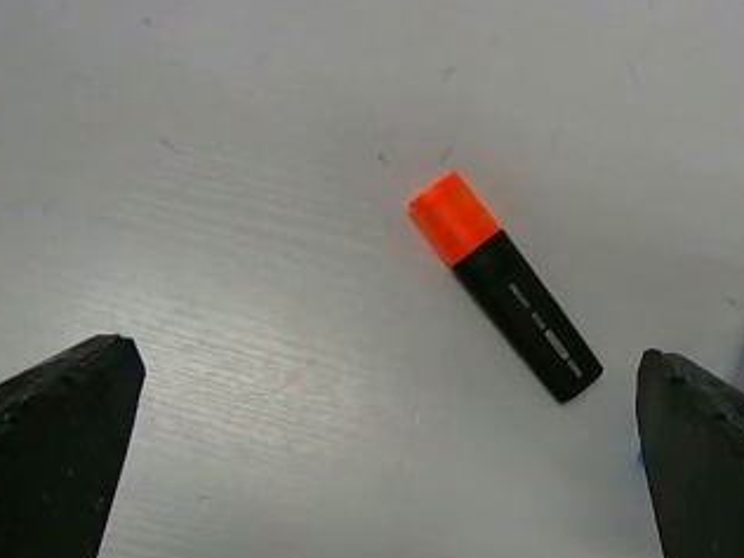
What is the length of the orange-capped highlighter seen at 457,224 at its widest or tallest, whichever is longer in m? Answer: Roughly 0.101 metres
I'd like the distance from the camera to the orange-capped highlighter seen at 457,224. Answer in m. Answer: Roughly 0.377 metres
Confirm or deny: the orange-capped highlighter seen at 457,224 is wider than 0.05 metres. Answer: Nope
